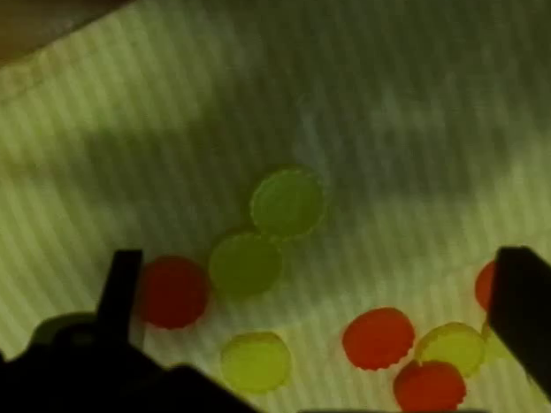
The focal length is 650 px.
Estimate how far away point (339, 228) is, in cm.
26.4
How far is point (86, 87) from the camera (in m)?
0.241
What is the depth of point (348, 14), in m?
0.237
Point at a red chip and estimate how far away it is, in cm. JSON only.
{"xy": [431, 386], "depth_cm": 29.7}
